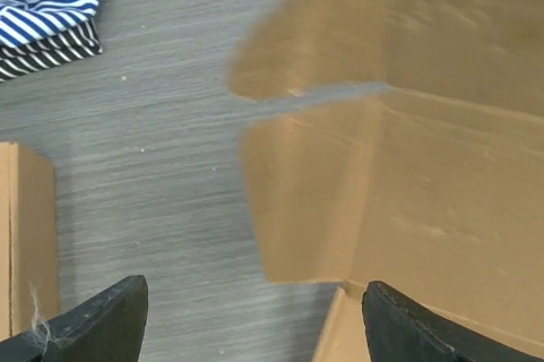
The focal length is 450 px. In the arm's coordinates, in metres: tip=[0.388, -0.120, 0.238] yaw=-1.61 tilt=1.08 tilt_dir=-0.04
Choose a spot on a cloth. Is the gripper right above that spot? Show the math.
Cloth: pixel (3, 65)
Going straight down, the gripper lands at: (254, 304)
Gap right in the picture ≈ -0.225 m
Gap up in the picture ≈ 0.208 m
Picture right, in the arm's axes = (cos(yaw), sin(yaw)) = (cos(-1.61), sin(-1.61)) = (-0.039, -0.999)
Picture up, in the arm's axes = (-sin(yaw), cos(yaw)) = (0.999, -0.039)
Move = gap right × picture right + gap up × picture up = -0.225 × (-0.039, -0.999) + 0.208 × (0.999, -0.039) = (0.217, 0.217) m
Goal = tip + move = (0.388, -0.120) + (0.217, 0.217) = (0.605, 0.097) m
Length of the move = √(0.217² + 0.217²) = 0.307 m
Lined up (within 0.02 m)? 0.307 ≥ 0.02, so no
